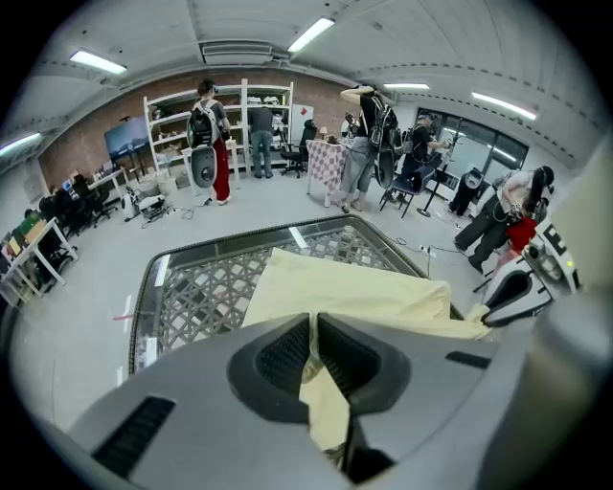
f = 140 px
(1) Find the distance between pixel (198, 219) and the camera. Report lengths in cm. Tell me briefly.
Solution: Seen from the camera, pixel (198, 219) lies at a depth of 147.8 centimetres.
(2) Compare pixel (404, 263) with pixel (232, 139): which one is closer to the camera? Tell me briefly.
Solution: Checking pixel (404, 263) against pixel (232, 139), the one with less depth is pixel (404, 263).
(3) At what distance from the camera does pixel (244, 128) appear? Report lengths in cm. Tell me briefly.
Solution: Pixel (244, 128) appears at a camera distance of 237.6 centimetres.
(4) Please tell me the depth of pixel (192, 336) as seen from the camera. Report lengths in cm. Tell me briefly.
Solution: Along the camera's viewing axis, pixel (192, 336) is 17.5 centimetres out.
(5) Camera-to-pixel (380, 300) range? Report lengths in cm. Tell me briefly.
Solution: Looking through the camera, pixel (380, 300) is about 23.5 centimetres away.
(6) camera to pixel (329, 300) distance pls
Report lengths in cm. Tell me briefly.
Solution: Pixel (329, 300) is at a depth of 22.4 centimetres.
